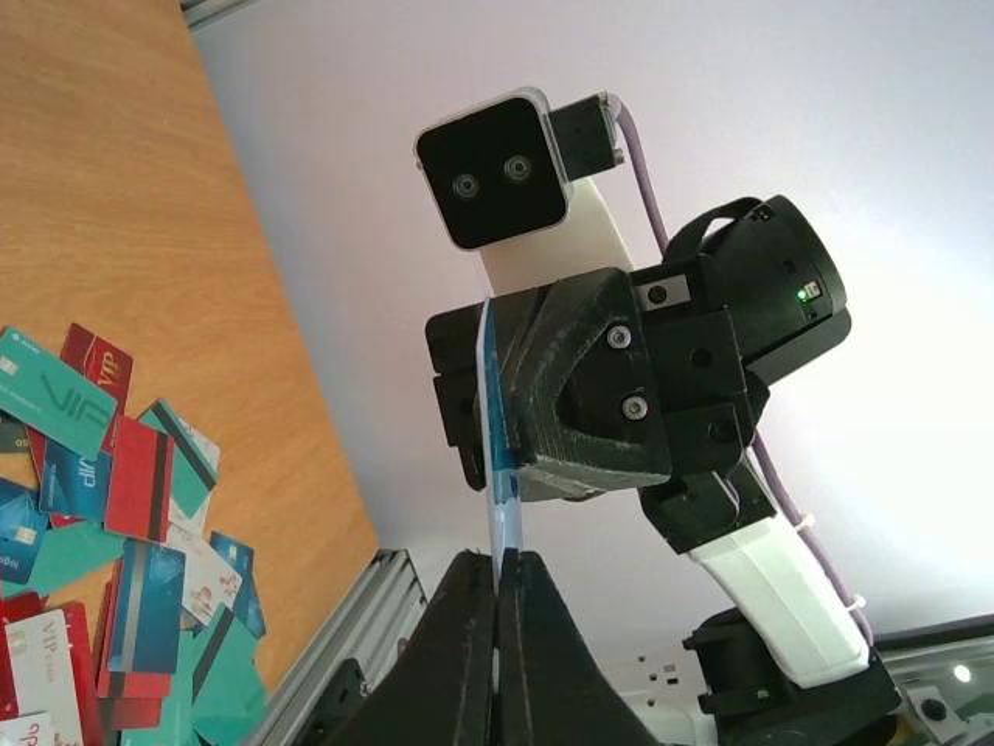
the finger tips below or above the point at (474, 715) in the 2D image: above
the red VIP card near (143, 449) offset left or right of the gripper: left: 264mm
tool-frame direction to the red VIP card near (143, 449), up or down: down
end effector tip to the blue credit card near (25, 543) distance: 377mm
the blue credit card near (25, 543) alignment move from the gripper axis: left: 274mm / down: 171mm
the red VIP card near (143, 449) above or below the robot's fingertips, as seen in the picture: above
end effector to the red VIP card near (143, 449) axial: 302mm
